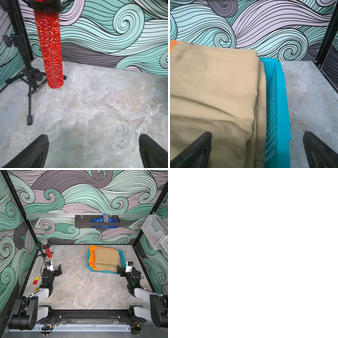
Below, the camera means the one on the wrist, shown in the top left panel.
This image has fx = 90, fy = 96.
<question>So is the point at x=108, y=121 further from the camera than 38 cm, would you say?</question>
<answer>No.</answer>
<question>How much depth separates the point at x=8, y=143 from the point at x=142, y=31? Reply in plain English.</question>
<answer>Looks like 17.9 cm.</answer>
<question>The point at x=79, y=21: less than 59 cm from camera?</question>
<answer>Yes.</answer>
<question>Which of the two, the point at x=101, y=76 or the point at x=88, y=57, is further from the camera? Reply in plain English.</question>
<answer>The point at x=88, y=57 is further away.</answer>
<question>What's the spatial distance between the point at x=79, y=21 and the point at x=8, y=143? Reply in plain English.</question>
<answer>~44.2 cm</answer>
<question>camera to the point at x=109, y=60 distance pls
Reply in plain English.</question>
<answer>Approximately 49.2 cm.</answer>
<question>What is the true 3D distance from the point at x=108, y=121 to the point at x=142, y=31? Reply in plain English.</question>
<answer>The distance is about 40.2 cm.</answer>
